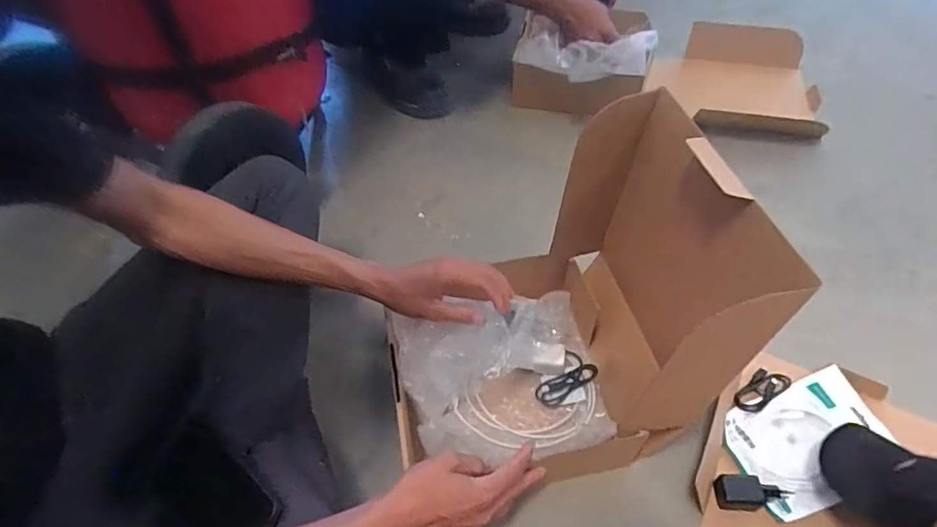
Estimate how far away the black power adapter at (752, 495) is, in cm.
56.5
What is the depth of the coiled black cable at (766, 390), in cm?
65.2
